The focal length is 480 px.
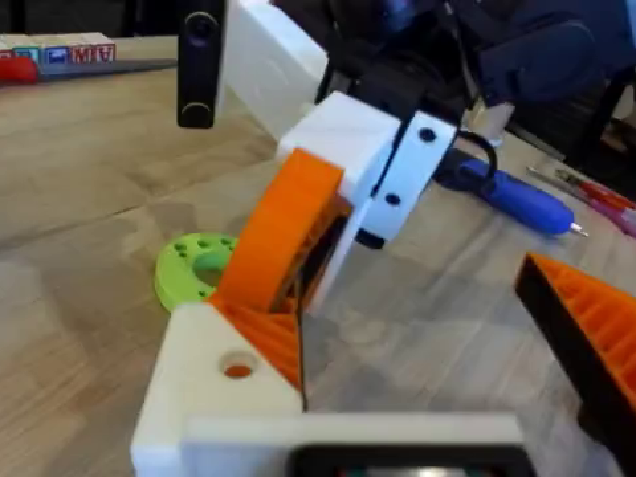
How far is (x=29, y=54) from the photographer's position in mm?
510

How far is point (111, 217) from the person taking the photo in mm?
392

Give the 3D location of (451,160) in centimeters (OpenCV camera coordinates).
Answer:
(17.6, -10.3, 64.9)

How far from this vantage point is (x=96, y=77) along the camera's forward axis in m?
0.562

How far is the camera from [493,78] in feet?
0.902

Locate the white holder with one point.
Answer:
[204, 384]

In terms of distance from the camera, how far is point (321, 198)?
15.6 cm

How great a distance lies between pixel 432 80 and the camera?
21.0cm

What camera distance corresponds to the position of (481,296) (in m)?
0.483

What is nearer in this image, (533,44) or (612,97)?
(533,44)

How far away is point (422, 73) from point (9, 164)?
0.359 metres

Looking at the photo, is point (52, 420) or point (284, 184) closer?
point (284, 184)

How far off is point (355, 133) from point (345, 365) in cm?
21.5

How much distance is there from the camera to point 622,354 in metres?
0.126

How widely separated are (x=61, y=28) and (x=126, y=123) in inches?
95.99

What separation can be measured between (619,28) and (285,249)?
21.7 centimetres

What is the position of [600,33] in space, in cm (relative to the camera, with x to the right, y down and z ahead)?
(14.2, -10.3, 25.0)

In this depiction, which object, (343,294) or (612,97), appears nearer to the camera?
(343,294)
